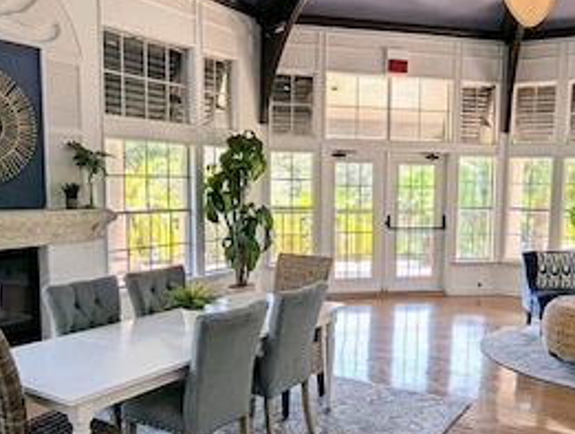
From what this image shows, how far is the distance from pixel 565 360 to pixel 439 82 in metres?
4.08

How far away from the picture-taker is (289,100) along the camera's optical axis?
23.5 ft

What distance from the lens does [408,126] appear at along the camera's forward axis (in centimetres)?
746

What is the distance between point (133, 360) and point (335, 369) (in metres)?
2.39

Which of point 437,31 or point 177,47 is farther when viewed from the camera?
point 437,31

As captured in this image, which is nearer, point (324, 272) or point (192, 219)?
point (324, 272)

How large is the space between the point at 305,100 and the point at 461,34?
7.32ft

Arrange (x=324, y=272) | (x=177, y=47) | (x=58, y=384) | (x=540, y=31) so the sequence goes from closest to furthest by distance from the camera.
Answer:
(x=58, y=384), (x=324, y=272), (x=177, y=47), (x=540, y=31)

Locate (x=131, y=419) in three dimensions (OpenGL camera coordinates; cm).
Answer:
(-75, -100, -286)

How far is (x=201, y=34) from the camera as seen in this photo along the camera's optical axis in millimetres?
6098

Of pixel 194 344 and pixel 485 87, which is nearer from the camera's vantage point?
pixel 194 344

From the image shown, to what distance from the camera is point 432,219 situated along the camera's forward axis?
7.58 meters

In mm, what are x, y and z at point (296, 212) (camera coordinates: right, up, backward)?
(159, 46, -7281)

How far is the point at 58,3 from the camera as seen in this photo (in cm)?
482

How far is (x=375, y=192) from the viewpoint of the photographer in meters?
7.46

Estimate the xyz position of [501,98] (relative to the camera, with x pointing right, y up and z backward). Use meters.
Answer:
(2.90, 1.58, -7.48)

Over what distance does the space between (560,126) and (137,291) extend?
19.2 ft

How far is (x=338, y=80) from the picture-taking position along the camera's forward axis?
7296 millimetres

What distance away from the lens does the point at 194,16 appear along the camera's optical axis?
6.03 metres

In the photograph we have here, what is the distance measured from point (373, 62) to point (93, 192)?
3887 millimetres

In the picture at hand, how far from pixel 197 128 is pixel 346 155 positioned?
208cm

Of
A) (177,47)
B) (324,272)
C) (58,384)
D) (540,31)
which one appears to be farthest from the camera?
(540,31)

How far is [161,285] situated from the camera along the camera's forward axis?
13.0 feet
